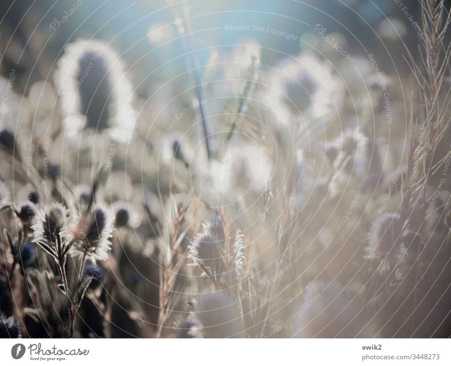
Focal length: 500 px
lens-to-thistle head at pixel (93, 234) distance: 16 centimeters
